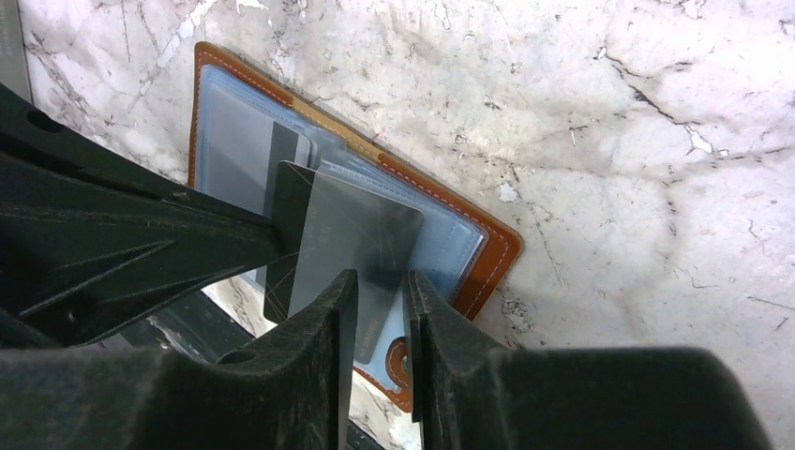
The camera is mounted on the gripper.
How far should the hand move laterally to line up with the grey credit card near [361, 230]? Something like 0.3 inches left.
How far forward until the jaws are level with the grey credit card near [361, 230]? The grey credit card near [361, 230]: 0.7 inches.
